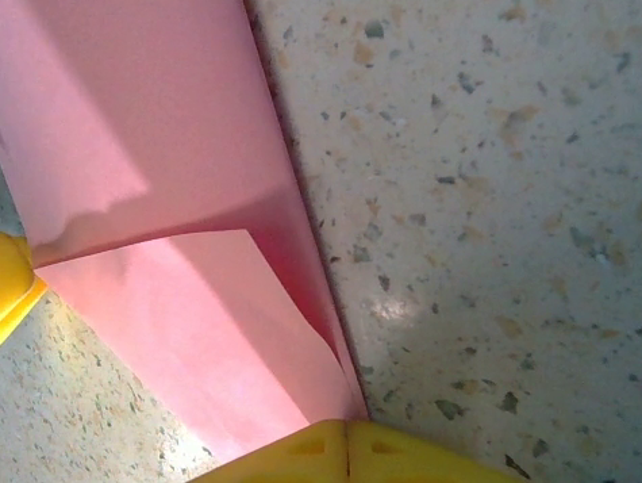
Compute the norm of the vector from the point at column 64, row 183 to the point at column 353, row 50. Report lengths in centimeters. Answer: 8.8cm
how far away is the point at column 287, row 411 from the camera in this shot
Report lengths in centimeters. Answer: 9.9cm
What is the direct line distance between the point at column 314, row 142 and the point at column 191, row 246, in centimeters? Answer: 3.4cm
